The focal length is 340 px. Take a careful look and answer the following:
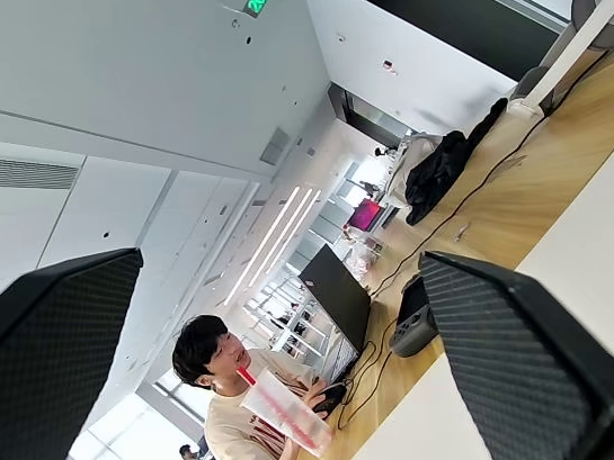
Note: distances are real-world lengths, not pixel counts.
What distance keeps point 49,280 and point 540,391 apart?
0.086 meters

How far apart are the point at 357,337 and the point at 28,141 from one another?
1933 mm

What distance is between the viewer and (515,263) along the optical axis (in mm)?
440

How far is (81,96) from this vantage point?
1831 millimetres

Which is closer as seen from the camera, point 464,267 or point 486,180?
point 464,267

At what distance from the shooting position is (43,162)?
6.378 feet

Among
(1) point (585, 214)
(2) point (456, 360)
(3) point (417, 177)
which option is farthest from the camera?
(3) point (417, 177)

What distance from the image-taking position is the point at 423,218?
1.221 m

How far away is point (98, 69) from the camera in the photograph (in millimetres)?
1838

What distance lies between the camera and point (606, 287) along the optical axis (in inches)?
11.19

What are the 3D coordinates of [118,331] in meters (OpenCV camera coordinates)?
(-0.047, 0.025, 0.082)

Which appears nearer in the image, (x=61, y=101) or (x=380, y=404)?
(x=380, y=404)

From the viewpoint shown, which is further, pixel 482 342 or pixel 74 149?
pixel 74 149

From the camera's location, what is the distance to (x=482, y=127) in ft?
3.853

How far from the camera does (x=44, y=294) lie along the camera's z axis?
0.191 ft

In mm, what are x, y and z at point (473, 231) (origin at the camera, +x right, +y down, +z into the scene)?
(316, 3, 669)

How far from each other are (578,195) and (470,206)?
39.2 centimetres

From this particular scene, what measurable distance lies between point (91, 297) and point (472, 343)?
3.26 inches

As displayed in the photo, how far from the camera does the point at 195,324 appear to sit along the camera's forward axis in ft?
3.480

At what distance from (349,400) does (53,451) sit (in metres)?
0.716

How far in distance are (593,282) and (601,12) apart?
18.69 inches

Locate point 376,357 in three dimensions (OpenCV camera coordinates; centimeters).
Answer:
(14.7, 27.0, 72.1)

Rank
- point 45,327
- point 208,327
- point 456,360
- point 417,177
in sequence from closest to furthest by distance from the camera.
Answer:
1. point 45,327
2. point 456,360
3. point 208,327
4. point 417,177
